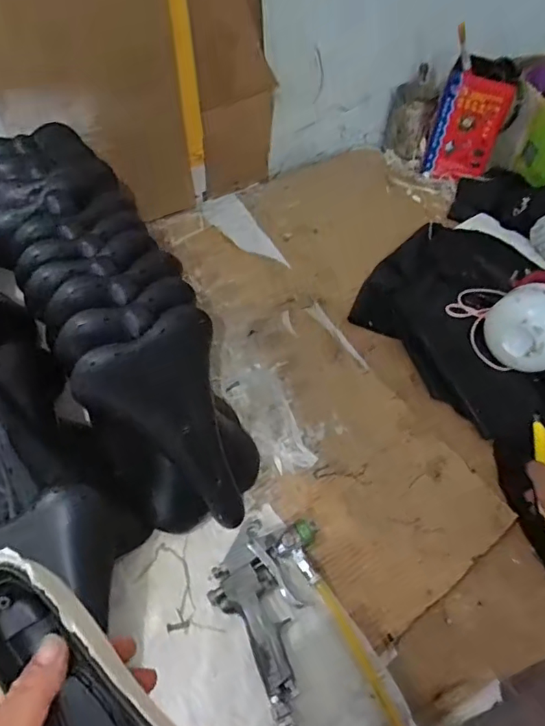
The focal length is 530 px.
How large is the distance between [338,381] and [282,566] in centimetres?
25.6

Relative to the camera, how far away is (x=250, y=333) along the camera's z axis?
764mm

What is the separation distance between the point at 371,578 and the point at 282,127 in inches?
30.32

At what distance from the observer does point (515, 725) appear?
1.113m

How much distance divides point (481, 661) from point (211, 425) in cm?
37.7

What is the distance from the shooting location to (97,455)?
1.981ft

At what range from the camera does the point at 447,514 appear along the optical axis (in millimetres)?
620

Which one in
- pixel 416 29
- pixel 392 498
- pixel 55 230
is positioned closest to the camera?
pixel 55 230

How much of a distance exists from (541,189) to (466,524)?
57.1cm

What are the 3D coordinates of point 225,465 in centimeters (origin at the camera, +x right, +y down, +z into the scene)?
(-5.2, 11.4, 58.3)

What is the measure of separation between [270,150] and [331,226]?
18.1 cm

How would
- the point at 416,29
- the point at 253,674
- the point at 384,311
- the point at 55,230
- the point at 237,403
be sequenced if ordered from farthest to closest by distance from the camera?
the point at 416,29 → the point at 384,311 → the point at 237,403 → the point at 55,230 → the point at 253,674

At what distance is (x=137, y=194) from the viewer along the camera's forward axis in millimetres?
859

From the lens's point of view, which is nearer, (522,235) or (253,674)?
(253,674)

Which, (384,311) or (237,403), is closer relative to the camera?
(237,403)

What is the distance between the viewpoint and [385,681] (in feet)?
1.730

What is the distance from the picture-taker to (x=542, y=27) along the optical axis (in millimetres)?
1063

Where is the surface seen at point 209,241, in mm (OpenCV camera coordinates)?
(-106, -203, 881)

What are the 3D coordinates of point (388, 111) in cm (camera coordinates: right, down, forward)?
(22.7, -49.0, 102.6)

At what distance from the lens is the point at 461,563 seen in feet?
1.953

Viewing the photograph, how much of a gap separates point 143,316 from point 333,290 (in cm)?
38.4

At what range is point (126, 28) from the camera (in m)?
0.715

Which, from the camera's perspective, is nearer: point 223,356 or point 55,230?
point 55,230
